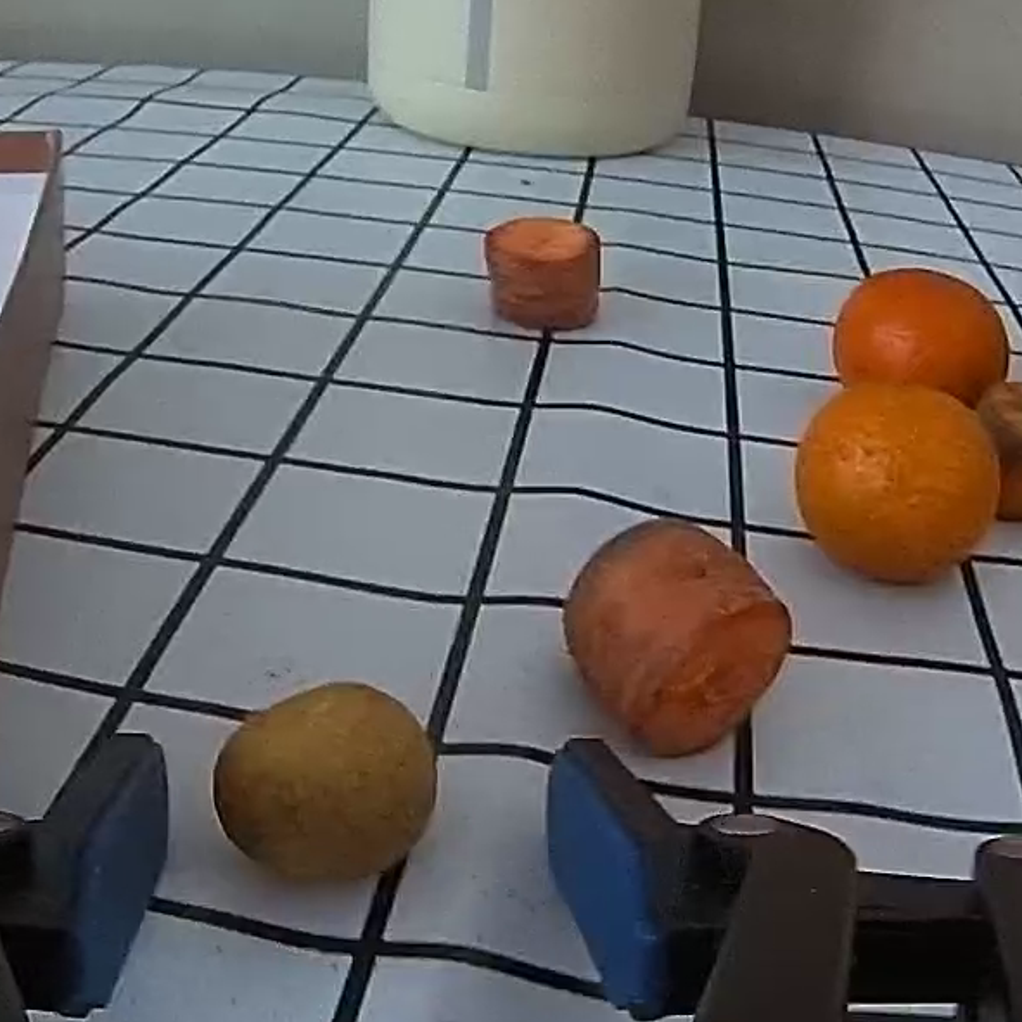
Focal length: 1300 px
Q: In the real world, how wide is the brownish-green fruit at pixel (327, 779)?
A: Approx. 2.8 cm.
Q: Estimate the distance from the camera to the brownish-green fruit at pixel (327, 779).
A: Approx. 15.2 cm.
